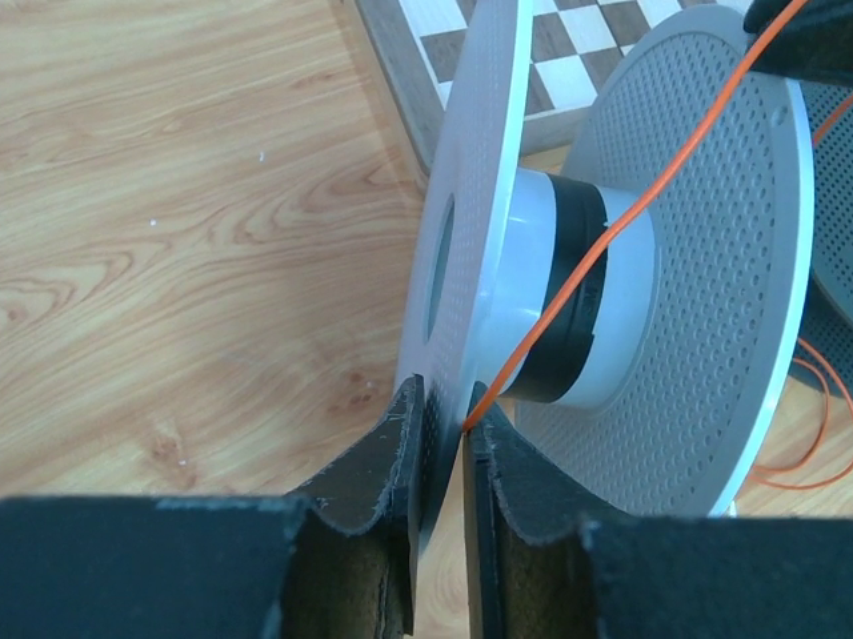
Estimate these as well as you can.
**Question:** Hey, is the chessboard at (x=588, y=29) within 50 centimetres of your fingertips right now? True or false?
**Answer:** True

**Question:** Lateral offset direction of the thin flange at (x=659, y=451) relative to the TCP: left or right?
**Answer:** Right, as far as I can tell.

